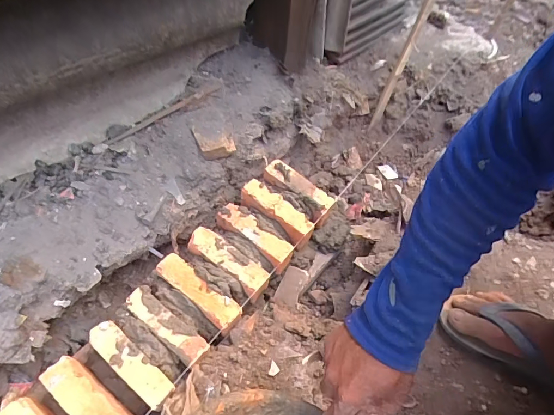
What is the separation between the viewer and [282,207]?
74.3 cm

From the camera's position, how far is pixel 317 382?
1.929ft

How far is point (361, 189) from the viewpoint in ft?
3.68

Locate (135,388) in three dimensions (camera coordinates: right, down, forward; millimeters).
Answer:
(-210, 268, 549)

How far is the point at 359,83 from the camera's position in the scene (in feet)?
4.02

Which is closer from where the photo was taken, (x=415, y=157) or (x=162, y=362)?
(x=162, y=362)

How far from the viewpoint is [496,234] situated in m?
0.36

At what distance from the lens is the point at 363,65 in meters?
1.23

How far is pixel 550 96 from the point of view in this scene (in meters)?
0.29

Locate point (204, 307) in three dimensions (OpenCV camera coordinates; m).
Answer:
(-0.122, 0.167, 0.620)

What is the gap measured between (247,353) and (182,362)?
0.11 m

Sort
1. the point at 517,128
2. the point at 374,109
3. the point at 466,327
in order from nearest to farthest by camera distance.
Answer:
the point at 517,128
the point at 466,327
the point at 374,109

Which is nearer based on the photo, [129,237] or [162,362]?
[162,362]

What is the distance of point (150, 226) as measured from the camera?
2.386 feet

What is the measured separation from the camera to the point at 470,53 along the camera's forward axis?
1237mm

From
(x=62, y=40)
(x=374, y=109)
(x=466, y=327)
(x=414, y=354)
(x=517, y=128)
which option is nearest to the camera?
(x=517, y=128)

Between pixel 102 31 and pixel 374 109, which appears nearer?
pixel 102 31

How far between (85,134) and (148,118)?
0.13 meters

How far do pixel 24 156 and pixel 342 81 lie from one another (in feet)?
2.78

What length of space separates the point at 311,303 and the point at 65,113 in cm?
63.5

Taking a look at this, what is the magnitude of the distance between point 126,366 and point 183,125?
479mm

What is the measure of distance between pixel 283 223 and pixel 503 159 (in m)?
0.45

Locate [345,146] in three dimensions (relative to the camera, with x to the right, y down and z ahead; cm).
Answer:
(23.5, -20.8, 127.7)
